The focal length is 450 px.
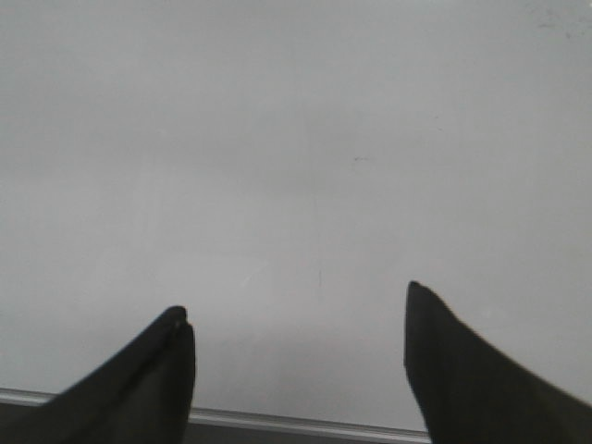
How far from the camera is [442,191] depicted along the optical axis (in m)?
0.302

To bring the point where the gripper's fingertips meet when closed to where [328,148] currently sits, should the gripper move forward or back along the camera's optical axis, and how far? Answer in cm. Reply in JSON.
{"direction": "forward", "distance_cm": 17.8}

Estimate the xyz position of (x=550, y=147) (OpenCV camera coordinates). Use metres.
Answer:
(0.160, -0.040, 0.285)

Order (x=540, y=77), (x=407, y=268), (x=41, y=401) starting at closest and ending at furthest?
(x=540, y=77), (x=407, y=268), (x=41, y=401)

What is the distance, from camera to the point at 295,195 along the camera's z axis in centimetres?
31.0

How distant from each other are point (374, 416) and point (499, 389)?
354 millimetres

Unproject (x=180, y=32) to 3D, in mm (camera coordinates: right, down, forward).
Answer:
(-66, -105, 271)

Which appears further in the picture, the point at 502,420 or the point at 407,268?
the point at 407,268

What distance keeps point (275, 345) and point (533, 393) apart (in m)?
0.310

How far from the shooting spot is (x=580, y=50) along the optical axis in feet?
0.852

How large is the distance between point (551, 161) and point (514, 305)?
0.365 ft

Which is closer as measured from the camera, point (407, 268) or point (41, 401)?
point (407, 268)

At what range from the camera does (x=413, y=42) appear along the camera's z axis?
26.4 centimetres

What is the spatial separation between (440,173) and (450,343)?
22.4 centimetres

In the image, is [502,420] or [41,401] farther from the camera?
[41,401]

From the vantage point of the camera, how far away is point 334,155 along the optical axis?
29.6 centimetres

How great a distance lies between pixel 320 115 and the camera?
0.286 m

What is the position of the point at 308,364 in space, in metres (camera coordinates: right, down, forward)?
(0.012, 0.125, 0.373)

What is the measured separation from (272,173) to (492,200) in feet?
0.481

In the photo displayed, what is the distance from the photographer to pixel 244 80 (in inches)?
11.00

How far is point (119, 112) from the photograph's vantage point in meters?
0.294

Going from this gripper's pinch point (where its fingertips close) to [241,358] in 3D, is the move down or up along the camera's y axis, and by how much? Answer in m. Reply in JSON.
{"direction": "down", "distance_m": 0.089}

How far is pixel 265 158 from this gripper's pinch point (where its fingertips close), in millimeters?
196

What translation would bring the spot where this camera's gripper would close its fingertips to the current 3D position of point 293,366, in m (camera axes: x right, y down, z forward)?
(-0.003, 0.096, 0.258)

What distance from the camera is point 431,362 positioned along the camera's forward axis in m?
0.097

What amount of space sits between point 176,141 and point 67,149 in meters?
0.074

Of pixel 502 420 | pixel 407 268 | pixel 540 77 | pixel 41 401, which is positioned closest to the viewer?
pixel 502 420
